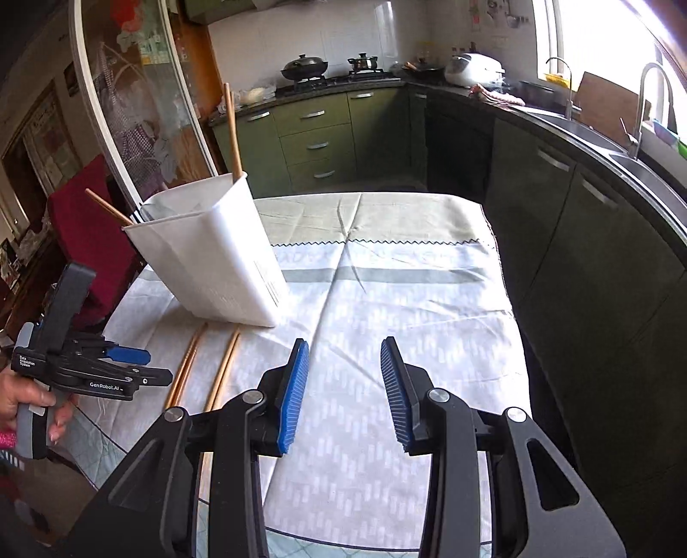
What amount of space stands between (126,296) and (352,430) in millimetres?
449

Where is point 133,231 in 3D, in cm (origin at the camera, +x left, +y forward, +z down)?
(19.7, 19.2, -4.9)

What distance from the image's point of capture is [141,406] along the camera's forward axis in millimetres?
227

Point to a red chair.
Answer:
(86, 227)

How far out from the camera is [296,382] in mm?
96

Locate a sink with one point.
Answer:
(601,141)

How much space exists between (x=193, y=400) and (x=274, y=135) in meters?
1.639

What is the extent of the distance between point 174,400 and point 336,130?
5.516ft

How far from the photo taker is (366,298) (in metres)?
0.289

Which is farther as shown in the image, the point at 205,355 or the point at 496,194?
the point at 496,194

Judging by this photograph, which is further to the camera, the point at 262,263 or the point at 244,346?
the point at 244,346

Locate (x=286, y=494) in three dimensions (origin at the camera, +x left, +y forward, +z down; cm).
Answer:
(4.5, 16.3, 17.3)

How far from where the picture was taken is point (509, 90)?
32.29 inches

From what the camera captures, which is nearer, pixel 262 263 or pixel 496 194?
pixel 262 263

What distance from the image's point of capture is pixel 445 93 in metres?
0.923

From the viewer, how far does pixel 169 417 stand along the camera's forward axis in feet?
0.206

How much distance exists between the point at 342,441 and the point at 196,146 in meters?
1.571

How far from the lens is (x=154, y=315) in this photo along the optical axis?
0.328m

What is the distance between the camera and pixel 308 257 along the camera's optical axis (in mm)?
352
